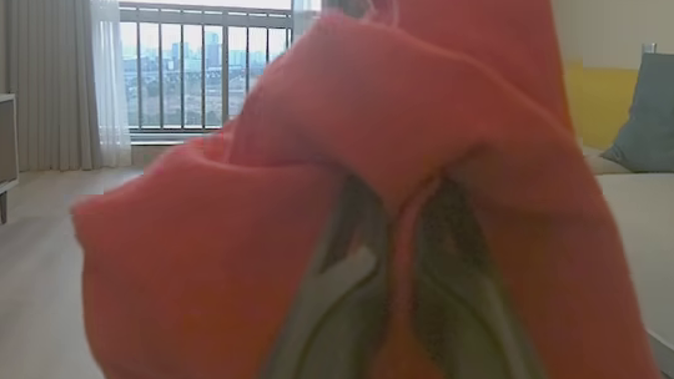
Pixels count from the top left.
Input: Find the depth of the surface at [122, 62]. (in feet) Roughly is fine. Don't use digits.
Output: Twelve feet
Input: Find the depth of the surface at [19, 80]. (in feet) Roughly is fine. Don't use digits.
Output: Eleven feet
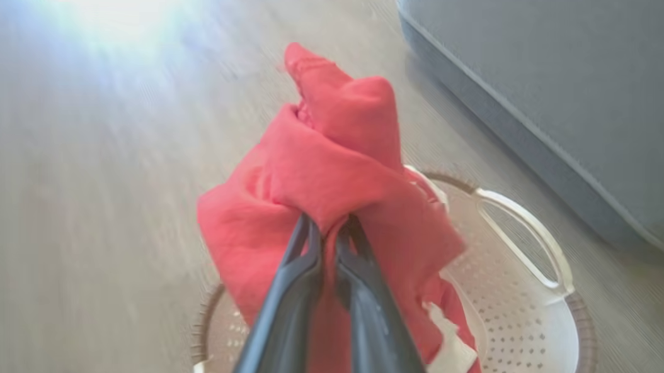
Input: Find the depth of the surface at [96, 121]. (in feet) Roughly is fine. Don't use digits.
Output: Two feet
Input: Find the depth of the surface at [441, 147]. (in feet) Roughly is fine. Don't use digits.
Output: Two feet
